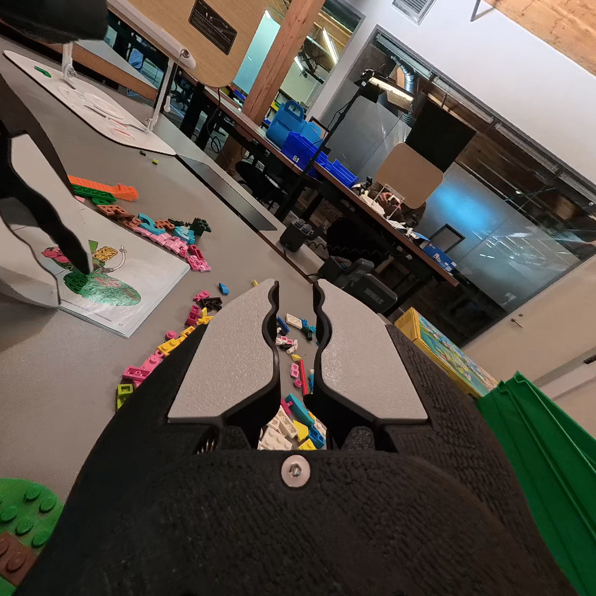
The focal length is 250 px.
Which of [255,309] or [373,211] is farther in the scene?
[373,211]

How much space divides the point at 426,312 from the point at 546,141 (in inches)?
91.77

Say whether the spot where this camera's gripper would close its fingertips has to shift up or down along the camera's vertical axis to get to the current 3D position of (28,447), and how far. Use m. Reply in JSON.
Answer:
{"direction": "down", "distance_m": 0.080}

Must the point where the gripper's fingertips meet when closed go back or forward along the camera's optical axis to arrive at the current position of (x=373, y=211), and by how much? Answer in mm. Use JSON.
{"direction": "forward", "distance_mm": 1396}

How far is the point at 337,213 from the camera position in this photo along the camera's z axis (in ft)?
11.89

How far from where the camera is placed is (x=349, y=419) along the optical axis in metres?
0.07

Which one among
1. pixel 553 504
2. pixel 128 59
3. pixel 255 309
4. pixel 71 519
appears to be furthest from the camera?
pixel 128 59

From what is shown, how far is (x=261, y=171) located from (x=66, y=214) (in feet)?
8.22

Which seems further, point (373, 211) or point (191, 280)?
point (373, 211)

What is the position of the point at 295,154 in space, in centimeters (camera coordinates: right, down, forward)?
(-2.1, -102.8, 178.7)

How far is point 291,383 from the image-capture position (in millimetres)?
260

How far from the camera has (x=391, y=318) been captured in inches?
124.51

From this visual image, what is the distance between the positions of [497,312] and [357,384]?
4294mm

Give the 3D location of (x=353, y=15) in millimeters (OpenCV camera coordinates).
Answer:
(689, -3528, 3125)

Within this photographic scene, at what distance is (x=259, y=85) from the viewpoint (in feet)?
7.97

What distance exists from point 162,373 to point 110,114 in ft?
1.97

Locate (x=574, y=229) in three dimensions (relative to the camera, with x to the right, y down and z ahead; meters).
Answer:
(3.231, -0.797, 2.926)

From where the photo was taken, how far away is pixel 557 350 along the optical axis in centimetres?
322.8

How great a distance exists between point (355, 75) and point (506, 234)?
2.86 metres

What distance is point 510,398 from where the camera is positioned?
364mm

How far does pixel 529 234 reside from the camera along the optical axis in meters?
3.10

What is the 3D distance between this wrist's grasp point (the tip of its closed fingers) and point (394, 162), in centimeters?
164.4

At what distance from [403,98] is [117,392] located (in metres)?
1.85

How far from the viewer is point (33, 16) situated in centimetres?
8.4

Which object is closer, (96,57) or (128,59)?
(96,57)

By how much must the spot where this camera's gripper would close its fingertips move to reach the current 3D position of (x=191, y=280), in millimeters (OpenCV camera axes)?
(-119, -11, 136)

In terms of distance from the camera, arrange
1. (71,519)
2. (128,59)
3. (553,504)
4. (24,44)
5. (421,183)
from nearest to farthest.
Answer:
(71,519), (553,504), (24,44), (421,183), (128,59)
